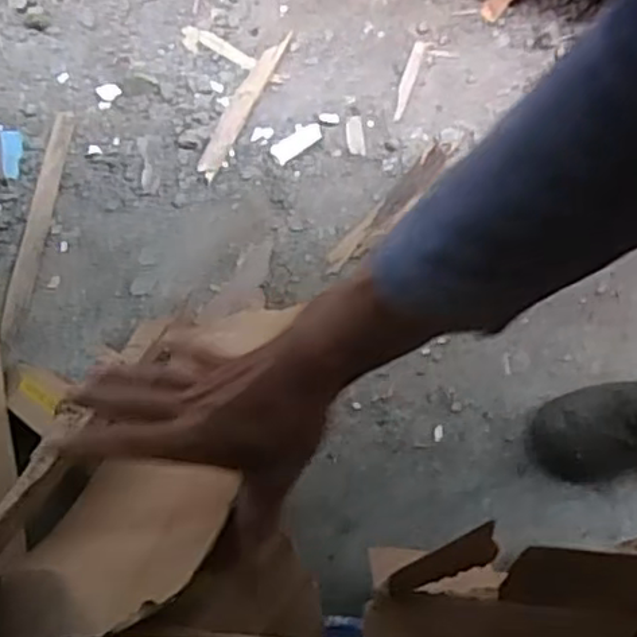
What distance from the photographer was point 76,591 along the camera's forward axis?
1.573 ft

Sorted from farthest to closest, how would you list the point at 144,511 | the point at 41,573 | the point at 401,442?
1. the point at 401,442
2. the point at 144,511
3. the point at 41,573

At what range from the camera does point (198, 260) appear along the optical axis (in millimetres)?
1008

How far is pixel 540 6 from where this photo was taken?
3.669 feet

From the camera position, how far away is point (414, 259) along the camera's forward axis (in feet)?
1.29

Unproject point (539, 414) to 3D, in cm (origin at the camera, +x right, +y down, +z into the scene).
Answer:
(26.8, 11.7, 97.7)

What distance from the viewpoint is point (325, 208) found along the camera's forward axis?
3.418 feet

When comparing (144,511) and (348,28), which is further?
(348,28)

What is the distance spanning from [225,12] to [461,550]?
2.876 feet

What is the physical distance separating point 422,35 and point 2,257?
2.069 ft

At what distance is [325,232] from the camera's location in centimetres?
103.4

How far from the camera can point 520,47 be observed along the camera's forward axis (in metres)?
1.12

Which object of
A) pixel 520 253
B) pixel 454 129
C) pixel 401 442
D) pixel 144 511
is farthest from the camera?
pixel 454 129

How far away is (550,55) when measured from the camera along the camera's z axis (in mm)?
1115

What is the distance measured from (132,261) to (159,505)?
0.51 metres

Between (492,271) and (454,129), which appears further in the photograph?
(454,129)

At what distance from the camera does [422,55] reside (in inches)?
43.22

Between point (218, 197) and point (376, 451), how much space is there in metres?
0.38

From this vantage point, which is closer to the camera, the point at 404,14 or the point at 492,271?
the point at 492,271

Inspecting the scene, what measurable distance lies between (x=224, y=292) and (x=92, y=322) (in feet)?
0.56

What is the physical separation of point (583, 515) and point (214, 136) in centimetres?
66.0

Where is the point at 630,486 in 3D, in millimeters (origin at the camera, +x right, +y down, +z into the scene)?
(381, 206, 983)

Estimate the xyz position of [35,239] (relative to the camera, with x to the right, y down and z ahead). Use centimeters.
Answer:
(-35.9, -10.1, 99.7)
